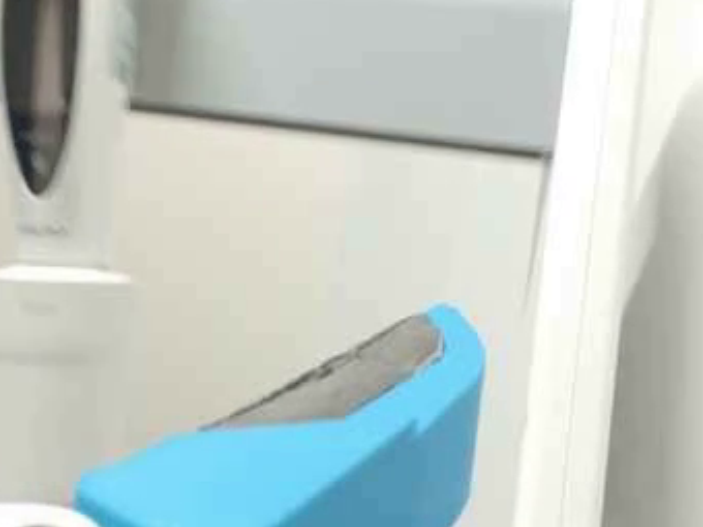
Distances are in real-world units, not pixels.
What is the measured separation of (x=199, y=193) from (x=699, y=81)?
0.712m

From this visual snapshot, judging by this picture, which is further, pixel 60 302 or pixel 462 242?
pixel 462 242

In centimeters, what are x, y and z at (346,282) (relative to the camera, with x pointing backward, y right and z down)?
(-50.5, -0.3, 1.0)

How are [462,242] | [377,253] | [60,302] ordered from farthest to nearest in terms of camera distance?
[377,253], [462,242], [60,302]

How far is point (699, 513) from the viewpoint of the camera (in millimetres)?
253

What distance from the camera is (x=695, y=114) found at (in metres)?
0.262

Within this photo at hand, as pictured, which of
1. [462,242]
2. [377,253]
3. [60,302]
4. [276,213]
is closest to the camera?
[60,302]

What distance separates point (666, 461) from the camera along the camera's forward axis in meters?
0.265

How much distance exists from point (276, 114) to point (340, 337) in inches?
11.04

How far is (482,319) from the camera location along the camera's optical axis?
1.180 ft

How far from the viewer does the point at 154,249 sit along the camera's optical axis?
0.943 meters

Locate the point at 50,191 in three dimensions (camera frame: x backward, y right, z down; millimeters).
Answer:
(-217, -73, -18)

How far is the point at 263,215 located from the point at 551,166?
694 millimetres

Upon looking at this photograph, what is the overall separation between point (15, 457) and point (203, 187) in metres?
0.719

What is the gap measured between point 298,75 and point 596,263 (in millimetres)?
91

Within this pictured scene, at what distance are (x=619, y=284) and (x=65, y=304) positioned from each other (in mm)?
134

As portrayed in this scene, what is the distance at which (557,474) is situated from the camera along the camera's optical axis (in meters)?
0.220

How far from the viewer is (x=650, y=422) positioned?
0.272 meters

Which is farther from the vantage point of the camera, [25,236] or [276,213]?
[276,213]

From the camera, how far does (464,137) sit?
9.34 inches

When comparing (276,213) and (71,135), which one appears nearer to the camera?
(71,135)

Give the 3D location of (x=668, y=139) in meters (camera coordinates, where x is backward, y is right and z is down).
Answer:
(-0.272, 0.095, -0.037)

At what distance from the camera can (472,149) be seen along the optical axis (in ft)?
0.793
